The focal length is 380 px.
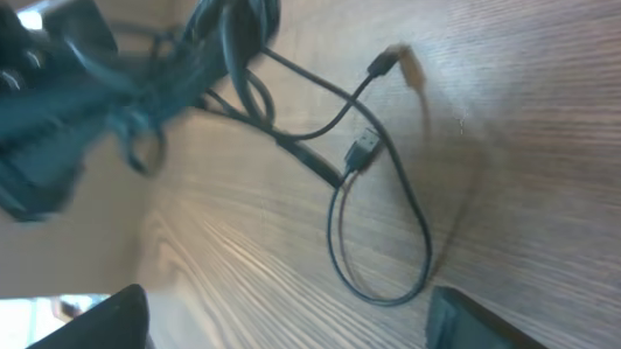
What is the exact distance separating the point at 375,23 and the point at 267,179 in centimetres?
18.5

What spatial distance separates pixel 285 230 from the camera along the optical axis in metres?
0.35

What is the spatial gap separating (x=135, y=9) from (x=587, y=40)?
0.89 meters

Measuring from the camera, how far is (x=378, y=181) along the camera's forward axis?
0.26 metres

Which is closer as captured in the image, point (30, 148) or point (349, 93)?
point (30, 148)

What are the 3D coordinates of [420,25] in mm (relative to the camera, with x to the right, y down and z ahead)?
(70, -95, 242)

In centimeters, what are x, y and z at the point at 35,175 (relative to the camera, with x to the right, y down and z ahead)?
(-13.1, 0.1, 17.4)

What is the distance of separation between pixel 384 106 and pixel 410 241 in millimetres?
92

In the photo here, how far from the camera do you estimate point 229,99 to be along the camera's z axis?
0.49 meters

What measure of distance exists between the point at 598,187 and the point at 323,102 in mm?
204

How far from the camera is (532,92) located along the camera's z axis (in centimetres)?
18.3

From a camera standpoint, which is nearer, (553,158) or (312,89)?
(553,158)

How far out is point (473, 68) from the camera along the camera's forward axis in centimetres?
20.9

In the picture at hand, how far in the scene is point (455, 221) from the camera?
0.692ft

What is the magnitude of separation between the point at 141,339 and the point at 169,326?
606 mm

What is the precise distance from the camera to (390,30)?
26.4 cm

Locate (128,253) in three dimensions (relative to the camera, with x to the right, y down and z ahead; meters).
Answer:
(-0.425, 0.186, 0.869)

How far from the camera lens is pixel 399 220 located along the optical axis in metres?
0.24

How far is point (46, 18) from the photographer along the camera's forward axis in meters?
0.21

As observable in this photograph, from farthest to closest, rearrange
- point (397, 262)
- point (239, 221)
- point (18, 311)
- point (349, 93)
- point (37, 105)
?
point (18, 311) > point (239, 221) > point (349, 93) > point (397, 262) > point (37, 105)

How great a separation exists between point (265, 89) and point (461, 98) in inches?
9.59

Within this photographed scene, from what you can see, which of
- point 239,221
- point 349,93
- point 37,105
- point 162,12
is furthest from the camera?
point 162,12

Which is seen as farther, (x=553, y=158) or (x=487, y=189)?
(x=487, y=189)
